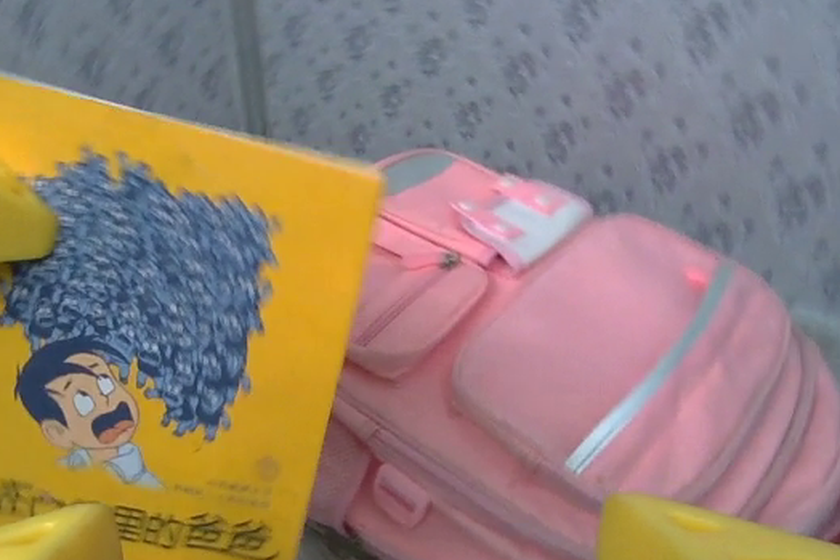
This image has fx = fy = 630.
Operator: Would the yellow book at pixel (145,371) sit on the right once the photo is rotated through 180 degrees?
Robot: yes
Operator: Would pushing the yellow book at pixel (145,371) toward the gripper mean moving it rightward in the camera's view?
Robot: yes
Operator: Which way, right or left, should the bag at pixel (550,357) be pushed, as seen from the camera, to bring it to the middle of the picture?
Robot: left
